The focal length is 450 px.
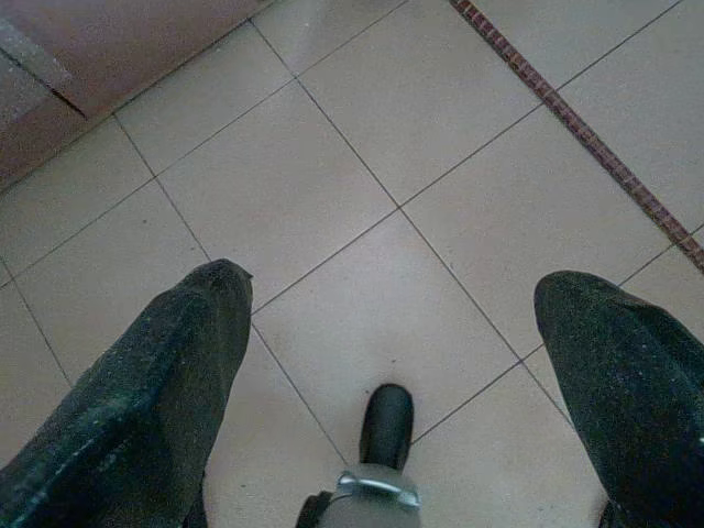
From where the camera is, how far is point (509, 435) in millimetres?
638

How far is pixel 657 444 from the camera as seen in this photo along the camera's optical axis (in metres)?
0.061

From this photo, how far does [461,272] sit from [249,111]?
45.5 cm

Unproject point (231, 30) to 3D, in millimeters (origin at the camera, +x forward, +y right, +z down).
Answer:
(802, -220, -418)

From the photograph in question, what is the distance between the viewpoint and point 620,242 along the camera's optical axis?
0.679m

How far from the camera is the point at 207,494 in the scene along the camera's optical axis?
2.133ft

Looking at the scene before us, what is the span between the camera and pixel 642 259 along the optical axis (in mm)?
672

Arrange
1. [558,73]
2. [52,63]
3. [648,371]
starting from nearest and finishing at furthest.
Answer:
[648,371] → [52,63] → [558,73]

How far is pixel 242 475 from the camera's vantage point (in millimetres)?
655

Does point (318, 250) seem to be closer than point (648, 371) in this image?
No

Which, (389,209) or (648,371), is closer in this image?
(648,371)

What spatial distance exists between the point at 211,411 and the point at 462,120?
2.406 feet

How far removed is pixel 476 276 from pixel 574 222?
0.179 metres

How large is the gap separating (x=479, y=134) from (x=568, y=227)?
0.207 m

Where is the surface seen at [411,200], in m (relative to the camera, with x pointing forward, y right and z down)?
(0.715, 0.100, -0.091)

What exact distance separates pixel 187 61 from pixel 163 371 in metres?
0.865

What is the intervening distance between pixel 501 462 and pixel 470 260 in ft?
0.995

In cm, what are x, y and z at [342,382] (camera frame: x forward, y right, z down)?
(67.4, -1.3, 19.4)

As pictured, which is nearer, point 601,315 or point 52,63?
point 601,315

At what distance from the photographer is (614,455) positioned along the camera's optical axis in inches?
2.81

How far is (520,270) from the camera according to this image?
682 millimetres

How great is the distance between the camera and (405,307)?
0.687m

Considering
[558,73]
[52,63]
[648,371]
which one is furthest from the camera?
[558,73]
